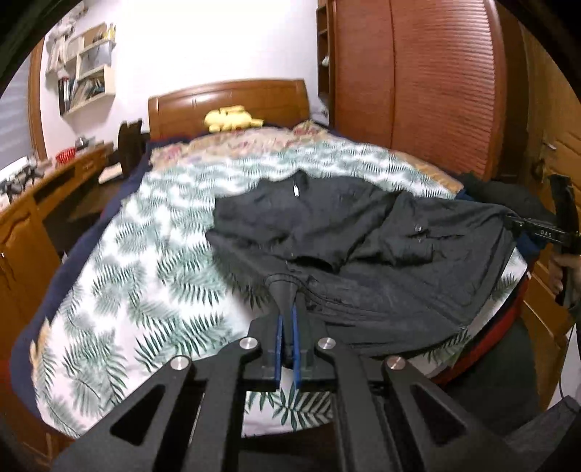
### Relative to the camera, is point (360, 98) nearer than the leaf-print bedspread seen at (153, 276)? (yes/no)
no

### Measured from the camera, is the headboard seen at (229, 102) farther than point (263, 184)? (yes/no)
yes

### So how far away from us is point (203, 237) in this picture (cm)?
About 49.1 centimeters from the camera.

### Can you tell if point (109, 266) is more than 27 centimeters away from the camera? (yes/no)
yes

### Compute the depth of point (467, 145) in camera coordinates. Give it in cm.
It's roughly 69.0 centimeters from the lens.

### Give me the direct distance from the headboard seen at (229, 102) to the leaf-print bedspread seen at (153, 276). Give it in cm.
About 177.3 centimeters, straight-line.

